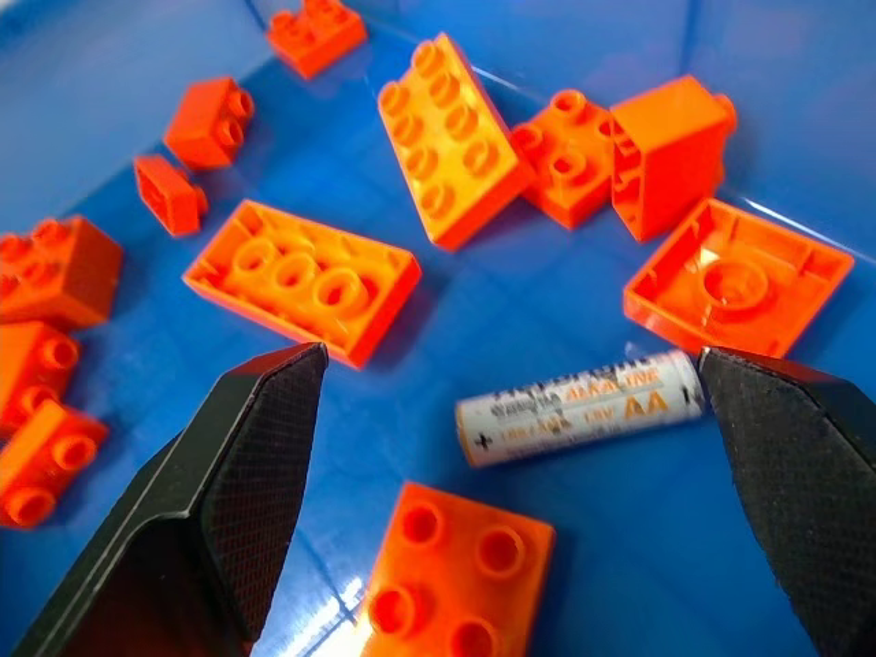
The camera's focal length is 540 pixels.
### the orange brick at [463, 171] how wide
1.2 in, roughly.

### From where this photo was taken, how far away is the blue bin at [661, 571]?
Roughly 3.8 in.

